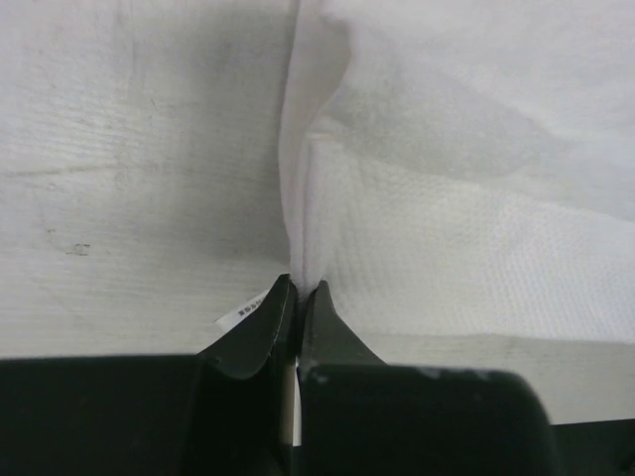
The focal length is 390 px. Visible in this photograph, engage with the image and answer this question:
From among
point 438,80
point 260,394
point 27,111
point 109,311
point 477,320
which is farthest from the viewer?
point 477,320

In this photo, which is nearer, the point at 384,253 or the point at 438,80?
the point at 438,80

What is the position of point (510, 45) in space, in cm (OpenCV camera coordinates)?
(7.5, -7.5, 14.7)

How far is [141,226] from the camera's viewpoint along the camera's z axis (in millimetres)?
155

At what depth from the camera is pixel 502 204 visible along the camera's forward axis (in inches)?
7.47

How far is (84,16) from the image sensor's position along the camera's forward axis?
0.389ft

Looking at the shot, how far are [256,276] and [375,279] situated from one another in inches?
2.31

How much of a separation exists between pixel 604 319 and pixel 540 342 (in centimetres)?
4.6

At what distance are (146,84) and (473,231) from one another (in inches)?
6.19

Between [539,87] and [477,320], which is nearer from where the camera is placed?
[539,87]

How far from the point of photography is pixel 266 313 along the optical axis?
0.104 meters

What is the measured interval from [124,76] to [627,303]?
0.312 m

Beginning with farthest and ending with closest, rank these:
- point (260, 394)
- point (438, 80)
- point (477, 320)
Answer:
point (477, 320) → point (438, 80) → point (260, 394)

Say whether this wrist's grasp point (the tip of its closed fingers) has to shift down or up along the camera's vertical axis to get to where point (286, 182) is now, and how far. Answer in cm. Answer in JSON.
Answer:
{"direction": "up", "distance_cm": 4.1}

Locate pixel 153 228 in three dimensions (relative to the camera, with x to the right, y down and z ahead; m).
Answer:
(-0.065, -0.006, 0.156)

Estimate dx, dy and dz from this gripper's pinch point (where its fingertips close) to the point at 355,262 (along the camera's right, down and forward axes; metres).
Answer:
(0.024, -0.008, 0.036)

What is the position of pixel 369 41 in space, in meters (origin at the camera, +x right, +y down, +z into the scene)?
(0.019, -0.070, 0.135)

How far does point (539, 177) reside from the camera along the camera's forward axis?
18.4 cm

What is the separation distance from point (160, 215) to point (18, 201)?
49mm

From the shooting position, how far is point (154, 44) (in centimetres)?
12.6

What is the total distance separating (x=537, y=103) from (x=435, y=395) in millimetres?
171

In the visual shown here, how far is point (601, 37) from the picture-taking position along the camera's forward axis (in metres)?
0.153

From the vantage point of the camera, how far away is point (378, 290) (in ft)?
0.651

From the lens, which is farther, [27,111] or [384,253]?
[384,253]

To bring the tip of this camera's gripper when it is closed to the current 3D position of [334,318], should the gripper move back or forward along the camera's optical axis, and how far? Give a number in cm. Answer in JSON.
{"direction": "back", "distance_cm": 4.9}

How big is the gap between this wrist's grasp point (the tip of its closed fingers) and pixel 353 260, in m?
0.043

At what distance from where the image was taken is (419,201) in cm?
17.7
